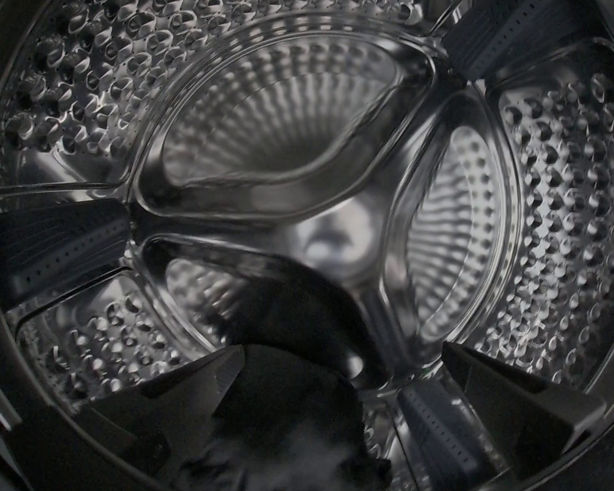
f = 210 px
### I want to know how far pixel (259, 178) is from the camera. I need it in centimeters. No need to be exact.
Roughly 18 cm.

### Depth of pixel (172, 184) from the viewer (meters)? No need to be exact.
Looks like 0.21 m.

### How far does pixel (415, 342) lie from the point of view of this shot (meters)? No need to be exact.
0.23 m.

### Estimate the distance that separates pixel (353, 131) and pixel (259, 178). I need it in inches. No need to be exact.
It's about 4 in.

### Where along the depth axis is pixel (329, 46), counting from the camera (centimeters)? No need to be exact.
Maybe 16 cm.

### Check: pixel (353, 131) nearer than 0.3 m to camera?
yes

